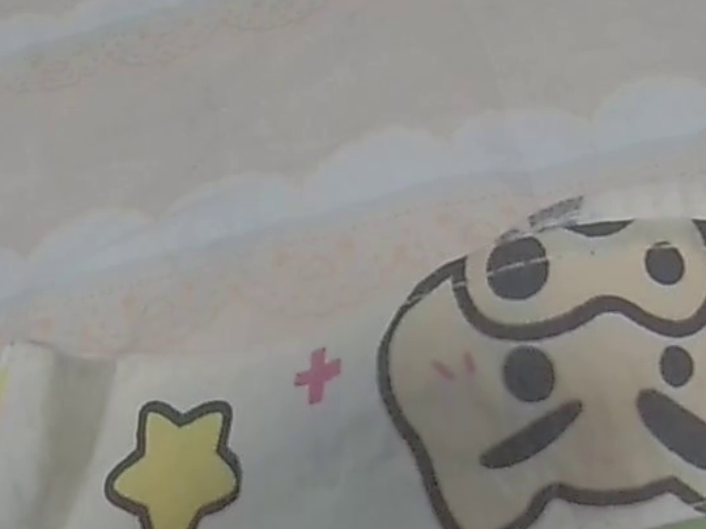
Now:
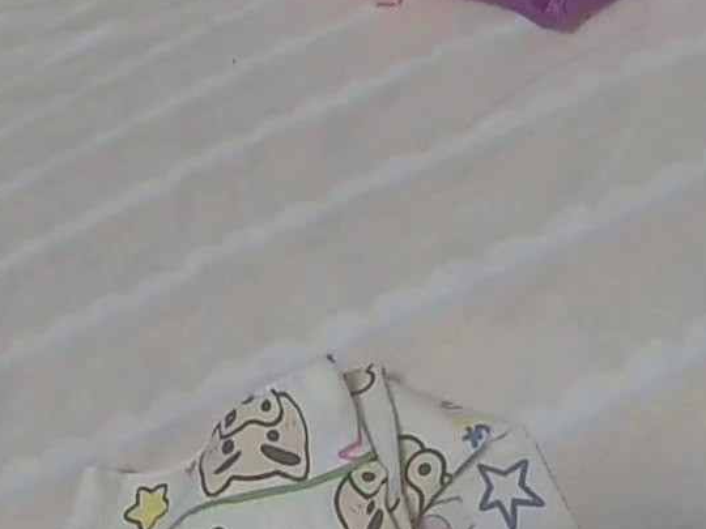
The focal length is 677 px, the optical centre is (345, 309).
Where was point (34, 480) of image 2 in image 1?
out of view
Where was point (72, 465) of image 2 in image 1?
out of view
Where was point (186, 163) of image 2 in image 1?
out of view
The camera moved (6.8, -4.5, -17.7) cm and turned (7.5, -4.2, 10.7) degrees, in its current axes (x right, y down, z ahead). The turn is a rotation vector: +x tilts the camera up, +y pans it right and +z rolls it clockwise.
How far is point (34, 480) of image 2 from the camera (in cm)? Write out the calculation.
Same point in image 1: out of view, so can't triangulate
Depth by eye: about 30.4 cm
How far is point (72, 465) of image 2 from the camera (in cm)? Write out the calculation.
Same point in image 1: out of view, so can't triangulate
Depth by eye: about 30.3 cm
